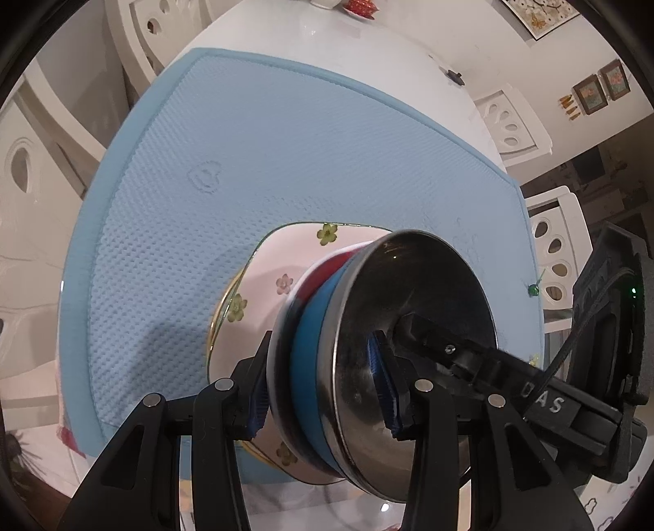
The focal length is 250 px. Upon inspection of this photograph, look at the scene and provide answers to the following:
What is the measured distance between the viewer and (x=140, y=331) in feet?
0.47

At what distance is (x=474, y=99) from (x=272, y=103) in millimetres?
900

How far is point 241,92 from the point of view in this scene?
226 mm

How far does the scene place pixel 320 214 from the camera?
22.9 cm

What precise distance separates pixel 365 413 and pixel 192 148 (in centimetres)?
25.3

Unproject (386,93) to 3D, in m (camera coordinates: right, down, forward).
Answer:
(0.111, -0.320, 0.355)

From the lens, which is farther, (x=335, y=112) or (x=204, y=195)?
(x=335, y=112)

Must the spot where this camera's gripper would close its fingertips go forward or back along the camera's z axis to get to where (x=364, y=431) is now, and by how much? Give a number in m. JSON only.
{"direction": "back", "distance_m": 0.020}

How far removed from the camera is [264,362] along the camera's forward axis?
0.09 meters

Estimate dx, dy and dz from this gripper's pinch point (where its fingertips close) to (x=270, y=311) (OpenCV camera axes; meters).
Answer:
(-0.033, -0.010, 0.022)

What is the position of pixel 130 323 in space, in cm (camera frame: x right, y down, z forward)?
(-14.3, 3.8, 14.2)

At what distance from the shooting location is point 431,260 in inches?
4.89

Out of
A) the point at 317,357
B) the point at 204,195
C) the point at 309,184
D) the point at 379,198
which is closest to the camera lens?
the point at 317,357

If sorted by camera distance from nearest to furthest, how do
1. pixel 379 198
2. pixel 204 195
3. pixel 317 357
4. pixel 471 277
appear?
pixel 317 357 → pixel 471 277 → pixel 204 195 → pixel 379 198

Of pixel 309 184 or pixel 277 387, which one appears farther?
pixel 309 184

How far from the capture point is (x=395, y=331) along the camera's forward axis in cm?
13.7

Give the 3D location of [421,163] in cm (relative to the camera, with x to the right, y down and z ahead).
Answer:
(13.6, -15.4, 31.2)

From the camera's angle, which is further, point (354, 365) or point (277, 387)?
point (354, 365)

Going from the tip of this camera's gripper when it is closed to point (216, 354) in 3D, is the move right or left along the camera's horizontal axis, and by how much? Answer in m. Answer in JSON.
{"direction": "left", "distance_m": 0.060}

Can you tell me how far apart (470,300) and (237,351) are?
138 mm

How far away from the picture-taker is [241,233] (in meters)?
0.20

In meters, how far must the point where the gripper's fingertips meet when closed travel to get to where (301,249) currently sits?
0.06

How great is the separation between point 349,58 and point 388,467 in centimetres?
57.5

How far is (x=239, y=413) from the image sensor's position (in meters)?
0.07

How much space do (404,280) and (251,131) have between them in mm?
208

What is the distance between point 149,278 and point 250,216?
98mm

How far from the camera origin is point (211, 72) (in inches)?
8.50
